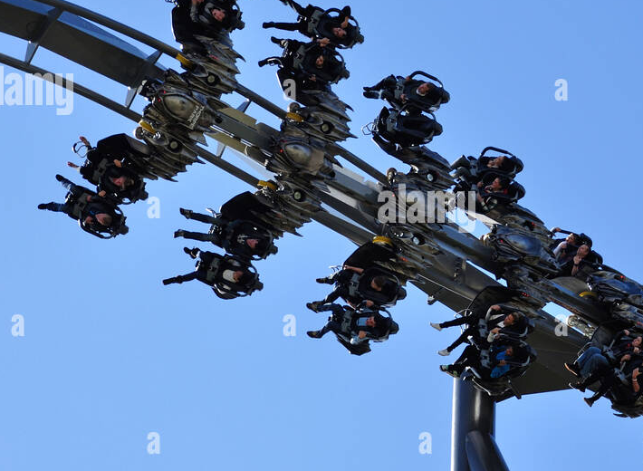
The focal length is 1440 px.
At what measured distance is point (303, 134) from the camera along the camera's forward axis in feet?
49.8

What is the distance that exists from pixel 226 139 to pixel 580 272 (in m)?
4.44

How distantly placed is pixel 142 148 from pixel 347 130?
2.16m

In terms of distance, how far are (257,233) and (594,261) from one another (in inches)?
168

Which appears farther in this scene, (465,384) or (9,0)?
(465,384)

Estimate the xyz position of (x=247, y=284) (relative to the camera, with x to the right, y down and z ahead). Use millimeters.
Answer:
(-743, 499, 14643)

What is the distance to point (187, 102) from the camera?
1477cm

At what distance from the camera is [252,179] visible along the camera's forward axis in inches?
609

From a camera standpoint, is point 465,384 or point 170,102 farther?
point 465,384

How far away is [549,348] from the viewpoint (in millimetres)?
16387

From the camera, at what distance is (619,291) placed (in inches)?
652

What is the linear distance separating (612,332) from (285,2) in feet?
17.5

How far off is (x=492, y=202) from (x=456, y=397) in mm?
2718

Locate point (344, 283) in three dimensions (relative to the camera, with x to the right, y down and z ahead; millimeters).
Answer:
(239, 501, 14900)

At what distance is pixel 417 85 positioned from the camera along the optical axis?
1578 centimetres

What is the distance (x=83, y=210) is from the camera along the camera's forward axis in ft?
49.8

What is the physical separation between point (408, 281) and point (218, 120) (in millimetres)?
2758

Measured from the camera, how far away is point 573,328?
1659 centimetres

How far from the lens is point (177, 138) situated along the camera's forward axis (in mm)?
15082

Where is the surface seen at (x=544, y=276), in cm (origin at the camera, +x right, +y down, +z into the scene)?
(253, 47, 1620)
